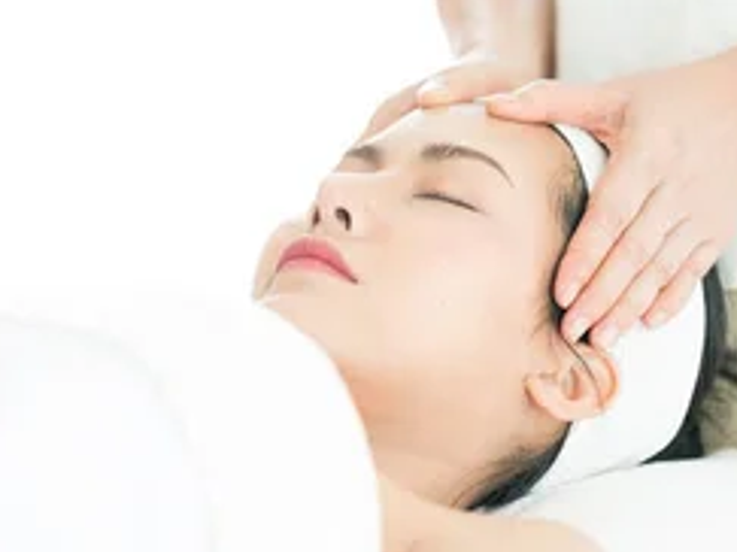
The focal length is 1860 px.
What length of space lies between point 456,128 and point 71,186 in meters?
2.04

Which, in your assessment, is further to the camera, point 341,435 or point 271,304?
point 271,304

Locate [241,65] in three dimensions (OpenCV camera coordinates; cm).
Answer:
(-21, -35, 307)

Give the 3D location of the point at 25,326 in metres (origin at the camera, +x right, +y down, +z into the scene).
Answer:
(-0.19, 0.03, 1.00)

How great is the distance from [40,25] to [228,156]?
1.64 feet

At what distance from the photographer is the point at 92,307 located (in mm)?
1070

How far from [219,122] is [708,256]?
1847mm

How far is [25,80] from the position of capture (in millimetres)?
3353

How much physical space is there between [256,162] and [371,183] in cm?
173

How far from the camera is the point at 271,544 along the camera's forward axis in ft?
3.17

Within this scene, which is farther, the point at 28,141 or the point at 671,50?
the point at 28,141

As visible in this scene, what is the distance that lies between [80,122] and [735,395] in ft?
6.47

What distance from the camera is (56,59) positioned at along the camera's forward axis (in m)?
3.32

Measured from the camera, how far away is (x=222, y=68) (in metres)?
3.09

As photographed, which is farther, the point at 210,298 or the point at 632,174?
the point at 632,174

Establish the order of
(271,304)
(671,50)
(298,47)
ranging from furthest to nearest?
(298,47)
(671,50)
(271,304)

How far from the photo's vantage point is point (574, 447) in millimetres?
1392

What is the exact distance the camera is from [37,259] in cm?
332

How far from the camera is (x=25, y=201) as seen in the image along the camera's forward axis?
3.37m

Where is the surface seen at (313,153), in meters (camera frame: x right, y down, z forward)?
(-0.09, -0.19, 2.93)

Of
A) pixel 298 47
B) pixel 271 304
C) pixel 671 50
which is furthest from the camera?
pixel 298 47

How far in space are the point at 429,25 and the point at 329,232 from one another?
1.57 meters

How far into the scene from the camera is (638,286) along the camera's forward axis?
1.31 meters
